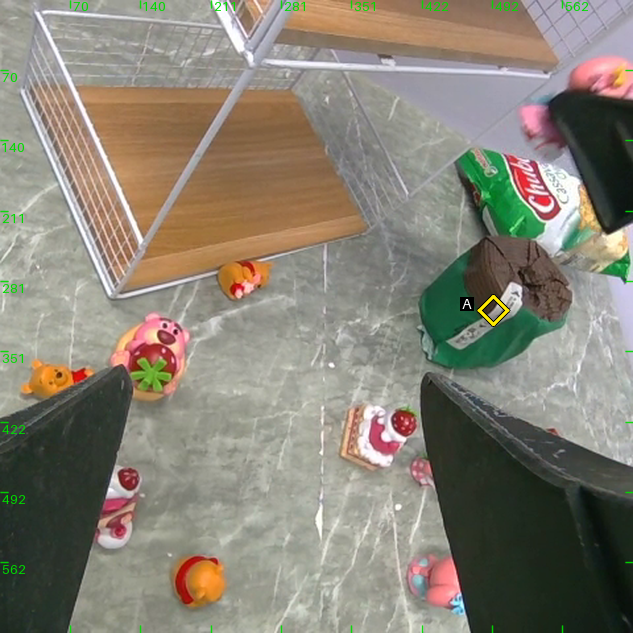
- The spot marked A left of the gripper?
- Nope.
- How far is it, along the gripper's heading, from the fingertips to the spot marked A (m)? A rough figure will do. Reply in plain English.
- 0.24 m.
